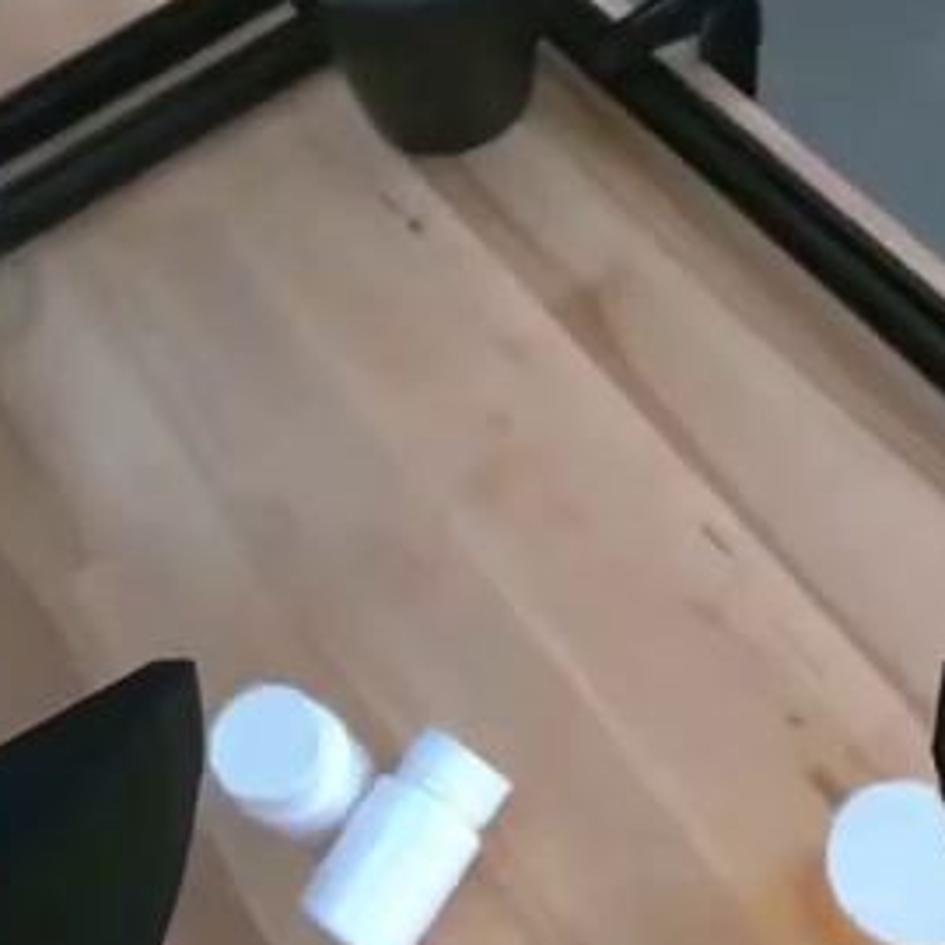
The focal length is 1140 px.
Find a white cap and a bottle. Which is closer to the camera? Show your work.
White cap: pixel (904, 894), depth ≈ 30.1 cm
Bottle: pixel (407, 845), depth ≈ 35.1 cm
Comparison: 30.1 < 35.1
Closer: white cap
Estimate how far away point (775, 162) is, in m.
0.480
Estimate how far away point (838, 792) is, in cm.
37.7
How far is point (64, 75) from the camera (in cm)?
55.7
